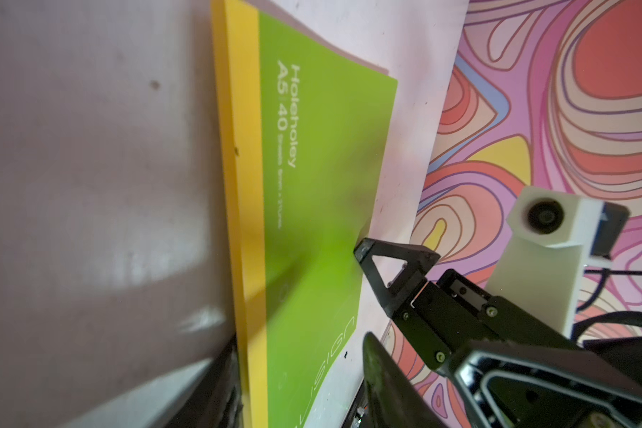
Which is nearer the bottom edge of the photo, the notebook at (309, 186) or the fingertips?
the fingertips
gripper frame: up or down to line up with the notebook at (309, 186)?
up
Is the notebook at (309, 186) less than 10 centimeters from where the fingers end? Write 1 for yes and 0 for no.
1
